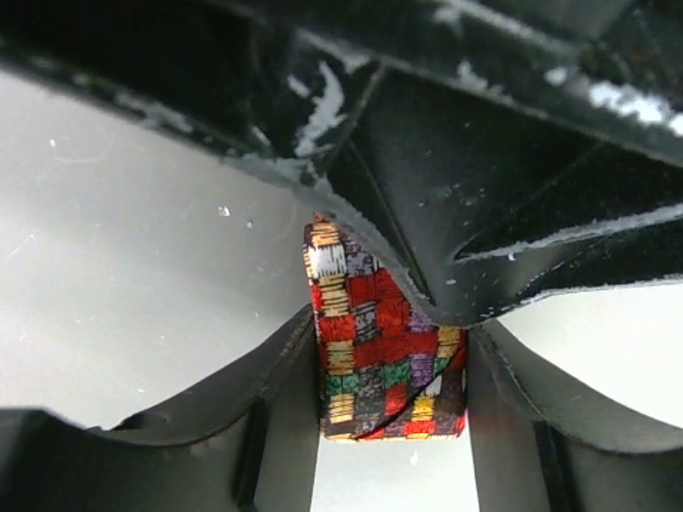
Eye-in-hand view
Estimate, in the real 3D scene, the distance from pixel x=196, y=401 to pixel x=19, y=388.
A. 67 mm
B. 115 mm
B
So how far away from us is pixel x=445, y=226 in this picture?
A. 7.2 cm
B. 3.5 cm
A
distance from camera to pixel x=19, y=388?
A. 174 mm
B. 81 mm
A
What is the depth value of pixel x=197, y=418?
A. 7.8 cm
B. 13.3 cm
A
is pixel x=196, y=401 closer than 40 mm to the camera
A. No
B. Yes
A
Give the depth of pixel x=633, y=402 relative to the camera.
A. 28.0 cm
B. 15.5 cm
B
